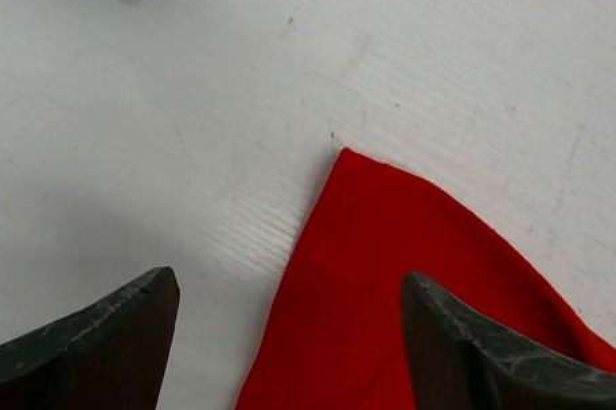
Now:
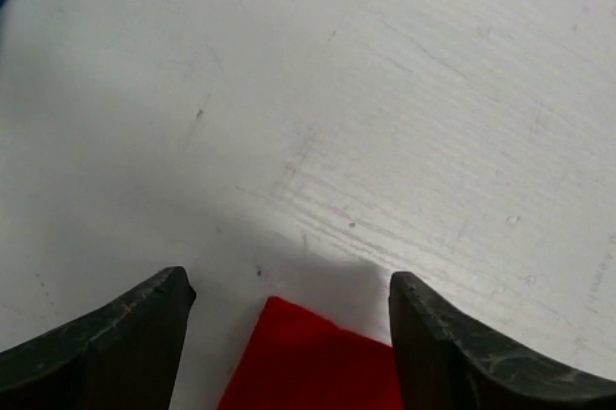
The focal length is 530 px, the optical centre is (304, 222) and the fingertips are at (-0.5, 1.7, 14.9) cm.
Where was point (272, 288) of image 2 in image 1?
[344, 145]
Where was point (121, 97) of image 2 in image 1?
[235, 6]
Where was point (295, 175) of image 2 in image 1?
[357, 67]
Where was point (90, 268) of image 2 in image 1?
[213, 125]
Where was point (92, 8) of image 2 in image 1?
out of view
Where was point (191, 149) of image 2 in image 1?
[284, 45]
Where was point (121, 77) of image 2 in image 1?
out of view
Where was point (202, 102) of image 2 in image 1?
[292, 12]
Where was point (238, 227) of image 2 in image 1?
[317, 101]
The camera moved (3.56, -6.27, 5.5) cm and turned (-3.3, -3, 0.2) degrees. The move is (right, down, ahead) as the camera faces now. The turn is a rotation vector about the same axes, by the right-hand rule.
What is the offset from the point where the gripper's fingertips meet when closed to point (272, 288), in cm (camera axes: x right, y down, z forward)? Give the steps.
Match in image 1: (344, 145)
Lens distortion: small
With the camera's turn undone = (344, 145) rotated by (3.3, 3, -0.2) degrees = (372, 113)
Parallax in y = 113 - 288 = -175 px
Pixels from centre = 113 - 222 = -109 px
Depth = (focal length * move down - pixels from centre * move ahead) / parallax = (530 * (-6.27) - (-109) * 5.5) / (-175) = (-3323.1 - (-599.5)) / (-175) = -2723.6 / (-175) = 15.6 cm
Right of the camera = (x - centre x) * depth / focal length = (272 - 304) * 15.6 / 530 = -0.9 cm
Down from the camera = (y - centre y) * depth / focal length = (288 - 222) * 15.6 / 530 = 1.9 cm
From the fingertips = (right, down, depth) - fingertips = (-0.9, 1.9, 15.6) - (-0.5, 1.7, 14.9) = (-0.4, 0.2, 0.7) cm
Between the fingers? yes
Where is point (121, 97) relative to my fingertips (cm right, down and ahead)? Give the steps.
Match in image 1: (235, 6)
Lens distortion: small
With the camera's turn undone = (235, 6) rotated by (3.3, 3, -0.2) degrees = (261, -29)
Parallax in x = 261 - 121 = 140 px
Pixels from centre = 261 - 304 = -43 px
Depth = (focal length * move right - pixels from centre * move ahead) / parallax = (530 * 3.56 - (-43) * 5.5) / 140 = (1886.8 - (-236.5)) / 140 = 2123.3 / 140 = 15.2 cm
Right of the camera = (x - centre x) * depth / focal length = (121 - 304) * 15.2 / 530 = -5.2 cm
Down from the camera = (y - centre y) * depth / focal length = (97 - 222) * 15.2 / 530 = -3.6 cm
From the fingertips = (right, down, depth) - fingertips = (-5.2, -3.6, 15.2) - (-0.5, 1.7, 14.9) = (-4.7, -5.3, 0.3) cm
Between the fingers? no
